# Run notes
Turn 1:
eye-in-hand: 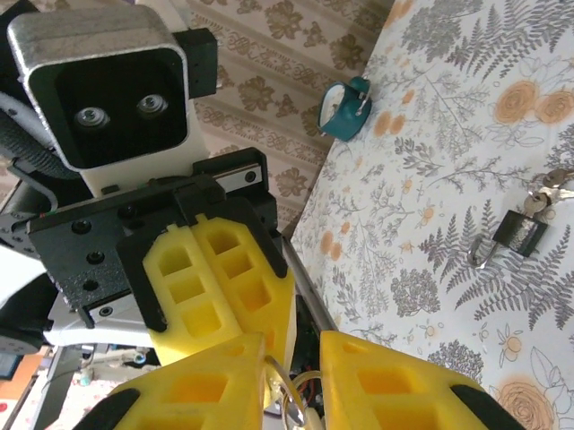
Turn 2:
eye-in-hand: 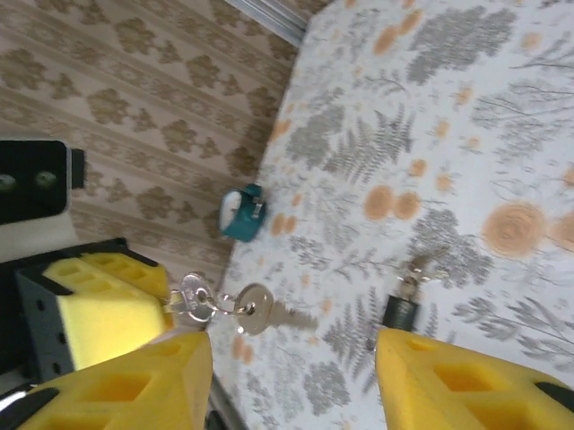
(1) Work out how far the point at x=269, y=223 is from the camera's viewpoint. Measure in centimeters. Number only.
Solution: 59.2
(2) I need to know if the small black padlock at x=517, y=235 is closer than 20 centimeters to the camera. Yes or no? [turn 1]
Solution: no
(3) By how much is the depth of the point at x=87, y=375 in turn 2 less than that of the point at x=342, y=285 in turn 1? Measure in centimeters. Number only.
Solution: 41.9
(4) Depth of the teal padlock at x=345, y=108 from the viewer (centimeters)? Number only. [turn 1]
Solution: 54.0
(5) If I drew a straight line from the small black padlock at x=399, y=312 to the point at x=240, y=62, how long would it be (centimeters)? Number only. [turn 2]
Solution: 63.6
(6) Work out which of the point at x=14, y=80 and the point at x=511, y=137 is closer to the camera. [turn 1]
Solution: point at x=14, y=80
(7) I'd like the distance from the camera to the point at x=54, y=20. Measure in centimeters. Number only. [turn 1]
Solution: 9.5
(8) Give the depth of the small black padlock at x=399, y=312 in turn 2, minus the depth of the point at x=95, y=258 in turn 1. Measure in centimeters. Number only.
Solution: 16.5
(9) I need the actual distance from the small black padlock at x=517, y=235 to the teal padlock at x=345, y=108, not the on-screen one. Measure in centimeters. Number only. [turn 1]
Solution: 34.0
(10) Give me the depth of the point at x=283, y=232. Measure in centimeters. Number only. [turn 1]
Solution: 80.1
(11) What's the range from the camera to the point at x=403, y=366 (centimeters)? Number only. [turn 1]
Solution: 7.1
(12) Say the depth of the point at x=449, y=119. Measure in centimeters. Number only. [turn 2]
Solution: 33.4
